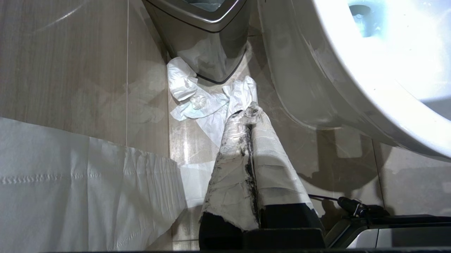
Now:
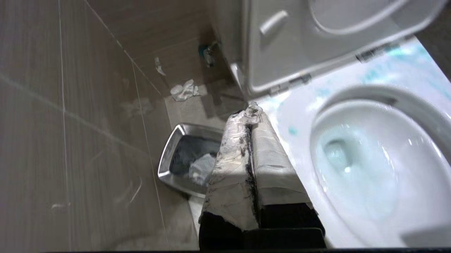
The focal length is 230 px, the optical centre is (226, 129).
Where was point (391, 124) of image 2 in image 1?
out of view
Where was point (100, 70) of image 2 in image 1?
out of view
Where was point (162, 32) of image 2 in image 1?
out of view
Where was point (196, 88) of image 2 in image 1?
out of view
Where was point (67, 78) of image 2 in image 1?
out of view
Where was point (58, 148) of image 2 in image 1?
out of view
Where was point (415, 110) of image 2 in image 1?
out of view
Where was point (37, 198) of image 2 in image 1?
out of view
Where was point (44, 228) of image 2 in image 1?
out of view
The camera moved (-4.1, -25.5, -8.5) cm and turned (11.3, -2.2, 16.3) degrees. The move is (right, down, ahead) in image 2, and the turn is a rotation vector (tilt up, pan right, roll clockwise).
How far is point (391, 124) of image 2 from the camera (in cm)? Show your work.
Match in image 1: out of view, so can't triangulate
Depth by eye ≈ 39.7 cm
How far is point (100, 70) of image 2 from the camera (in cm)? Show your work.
Match in image 1: out of view, so can't triangulate
Depth by eye ≈ 59.6 cm
